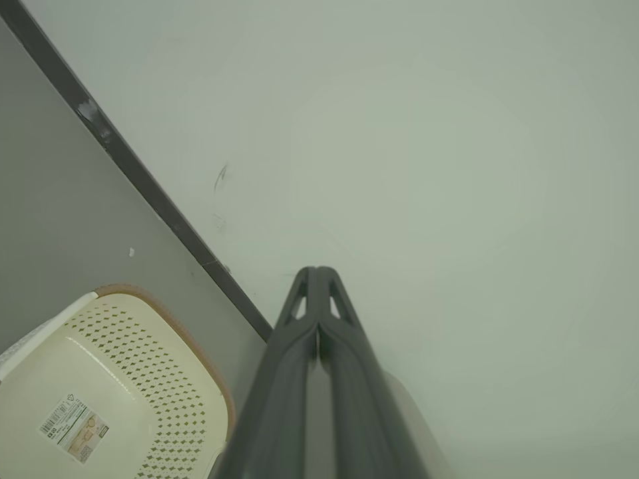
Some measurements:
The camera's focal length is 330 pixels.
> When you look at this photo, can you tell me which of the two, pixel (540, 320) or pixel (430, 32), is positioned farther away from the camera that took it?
pixel (540, 320)
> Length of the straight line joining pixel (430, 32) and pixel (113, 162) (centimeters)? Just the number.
57.5
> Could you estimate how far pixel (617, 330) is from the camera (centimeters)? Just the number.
65.4
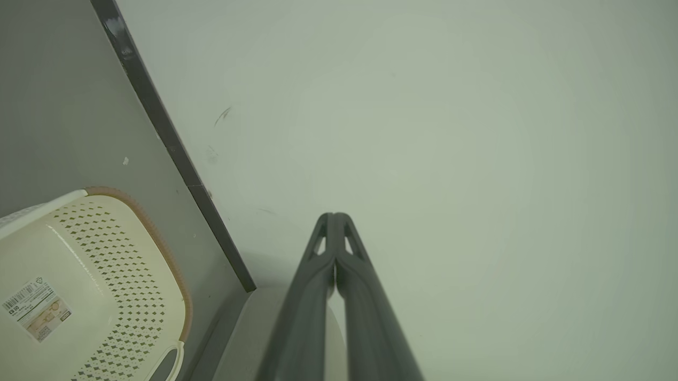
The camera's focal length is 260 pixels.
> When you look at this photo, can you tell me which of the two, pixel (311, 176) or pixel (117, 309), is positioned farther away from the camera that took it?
pixel (311, 176)
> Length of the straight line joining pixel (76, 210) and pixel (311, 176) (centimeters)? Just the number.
40.2
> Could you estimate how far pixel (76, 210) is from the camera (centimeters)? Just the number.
35.1
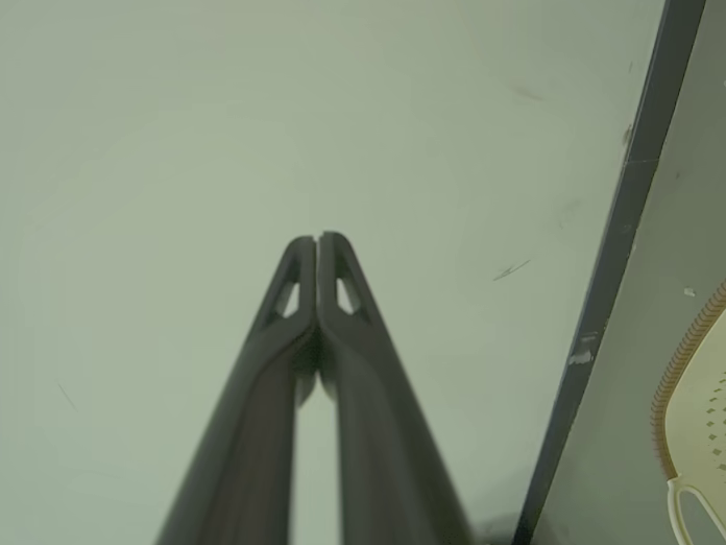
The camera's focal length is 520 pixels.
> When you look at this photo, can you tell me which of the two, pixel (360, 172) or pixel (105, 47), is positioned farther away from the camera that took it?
pixel (360, 172)
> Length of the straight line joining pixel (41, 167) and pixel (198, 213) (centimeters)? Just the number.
16.5
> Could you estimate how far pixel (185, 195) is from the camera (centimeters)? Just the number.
54.0
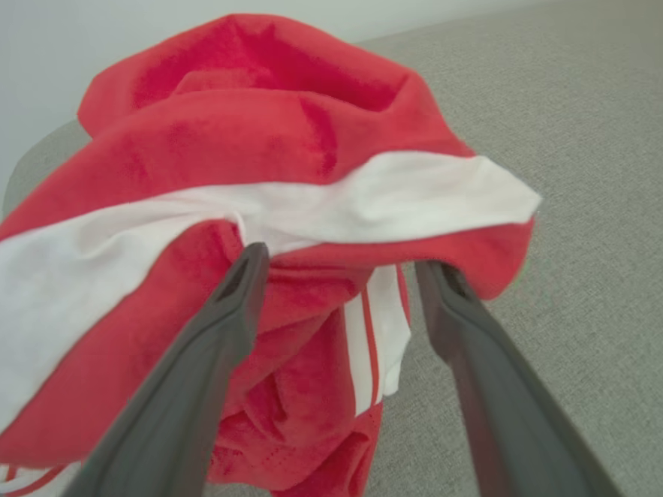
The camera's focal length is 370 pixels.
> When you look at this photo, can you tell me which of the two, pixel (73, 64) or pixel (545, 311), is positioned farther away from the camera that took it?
pixel (73, 64)
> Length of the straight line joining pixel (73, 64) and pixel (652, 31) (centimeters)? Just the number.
63.5
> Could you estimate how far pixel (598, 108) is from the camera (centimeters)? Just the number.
31.9
